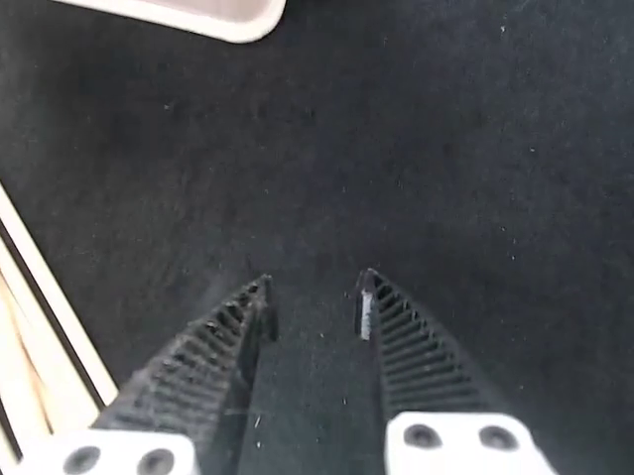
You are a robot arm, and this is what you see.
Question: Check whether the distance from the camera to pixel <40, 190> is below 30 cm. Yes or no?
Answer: Yes.

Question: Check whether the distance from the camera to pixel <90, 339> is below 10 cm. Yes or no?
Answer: No.

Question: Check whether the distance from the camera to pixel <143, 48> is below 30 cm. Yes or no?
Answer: Yes.

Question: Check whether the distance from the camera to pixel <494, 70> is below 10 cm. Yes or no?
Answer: No.

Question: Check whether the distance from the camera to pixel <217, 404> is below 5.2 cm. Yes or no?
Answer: No.

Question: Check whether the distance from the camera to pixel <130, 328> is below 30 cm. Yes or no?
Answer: Yes.

